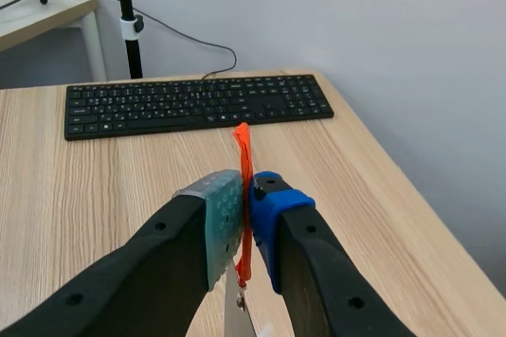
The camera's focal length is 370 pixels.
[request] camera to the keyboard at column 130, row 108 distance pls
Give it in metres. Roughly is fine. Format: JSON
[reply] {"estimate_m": 0.57}
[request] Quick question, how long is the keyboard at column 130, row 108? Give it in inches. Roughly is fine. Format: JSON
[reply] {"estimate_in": 16}
